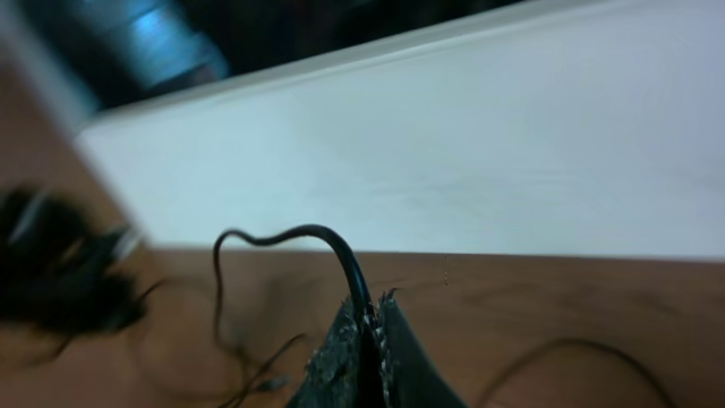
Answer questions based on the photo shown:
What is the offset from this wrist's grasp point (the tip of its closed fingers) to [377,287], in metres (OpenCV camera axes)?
(0.033, 0.117, 0.563)

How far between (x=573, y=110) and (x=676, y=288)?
0.918 feet

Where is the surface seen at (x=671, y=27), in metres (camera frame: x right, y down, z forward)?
(0.331, -0.186, 0.387)

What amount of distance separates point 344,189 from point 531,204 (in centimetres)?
31.0

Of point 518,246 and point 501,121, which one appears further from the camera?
point 518,246

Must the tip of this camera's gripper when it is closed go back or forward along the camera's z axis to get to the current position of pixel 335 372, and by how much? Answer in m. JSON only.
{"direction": "back", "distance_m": 0.029}

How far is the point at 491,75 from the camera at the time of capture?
0.475 metres

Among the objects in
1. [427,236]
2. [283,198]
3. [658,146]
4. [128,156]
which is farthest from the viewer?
[128,156]

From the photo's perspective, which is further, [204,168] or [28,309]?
[204,168]

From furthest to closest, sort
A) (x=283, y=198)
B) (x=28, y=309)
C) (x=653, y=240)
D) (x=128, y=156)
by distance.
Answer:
(x=128, y=156) → (x=283, y=198) → (x=653, y=240) → (x=28, y=309)

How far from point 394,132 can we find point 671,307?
1.433 ft

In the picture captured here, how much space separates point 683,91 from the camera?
16.11 inches

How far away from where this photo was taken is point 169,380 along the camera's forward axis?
0.612 meters

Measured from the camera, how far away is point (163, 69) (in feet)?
2.469

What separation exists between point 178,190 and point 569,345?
827 mm

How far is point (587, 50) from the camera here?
1.388ft

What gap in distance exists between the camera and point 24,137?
2.643ft

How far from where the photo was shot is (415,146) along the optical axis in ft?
1.865

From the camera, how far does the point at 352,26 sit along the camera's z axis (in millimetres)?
568

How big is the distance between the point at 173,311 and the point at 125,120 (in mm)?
425

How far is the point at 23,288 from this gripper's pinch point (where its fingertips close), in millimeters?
385

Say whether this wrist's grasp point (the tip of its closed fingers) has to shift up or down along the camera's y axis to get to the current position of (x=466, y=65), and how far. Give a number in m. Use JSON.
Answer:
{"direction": "up", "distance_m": 0.215}

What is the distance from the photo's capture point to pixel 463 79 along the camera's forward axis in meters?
0.491

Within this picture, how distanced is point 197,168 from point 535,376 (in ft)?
2.368

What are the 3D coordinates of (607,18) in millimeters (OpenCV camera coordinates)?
(275, -203, 402)

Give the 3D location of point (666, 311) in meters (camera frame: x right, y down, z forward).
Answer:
(0.395, 0.140, 0.467)

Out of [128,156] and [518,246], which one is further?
[128,156]
